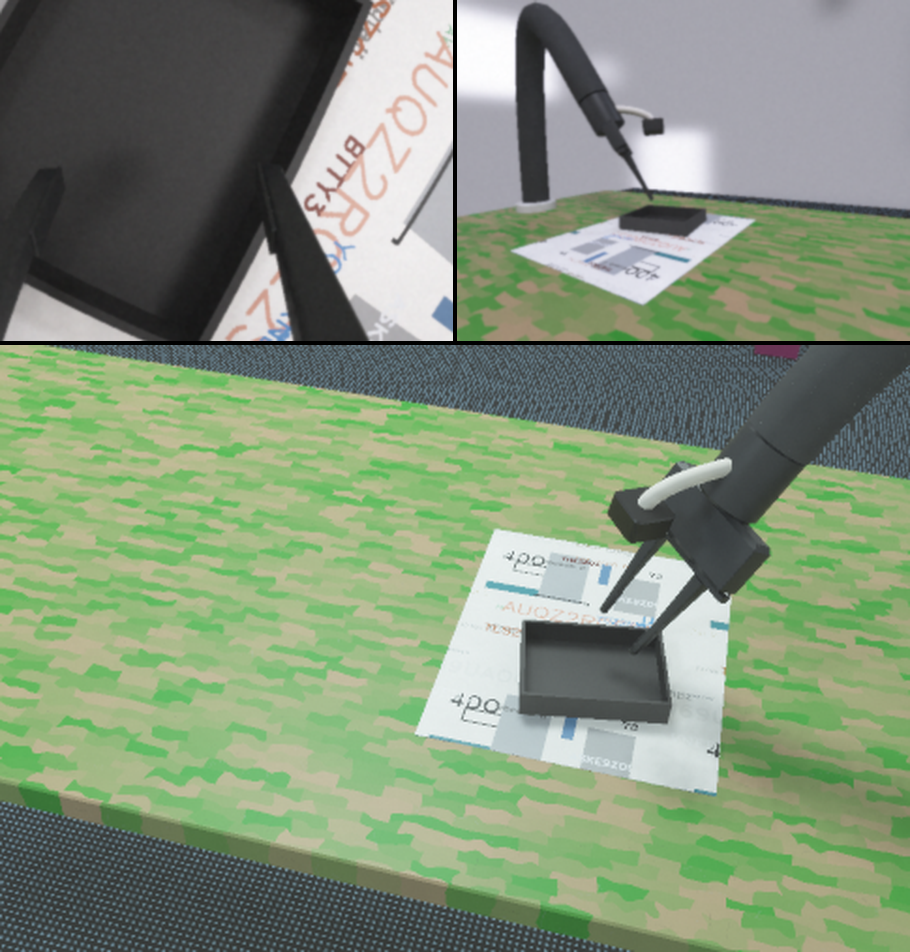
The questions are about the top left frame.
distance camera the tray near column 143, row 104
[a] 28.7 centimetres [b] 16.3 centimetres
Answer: b
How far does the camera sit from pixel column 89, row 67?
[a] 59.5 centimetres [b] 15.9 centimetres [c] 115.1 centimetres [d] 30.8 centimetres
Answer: b
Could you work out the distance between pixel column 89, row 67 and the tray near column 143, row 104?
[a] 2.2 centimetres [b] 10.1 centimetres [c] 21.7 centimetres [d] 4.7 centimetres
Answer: a
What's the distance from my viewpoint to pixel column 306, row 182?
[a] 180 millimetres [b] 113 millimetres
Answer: a
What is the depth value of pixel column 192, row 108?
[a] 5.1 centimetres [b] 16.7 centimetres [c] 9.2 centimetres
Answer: b
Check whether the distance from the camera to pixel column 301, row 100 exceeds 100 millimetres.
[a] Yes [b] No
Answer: a
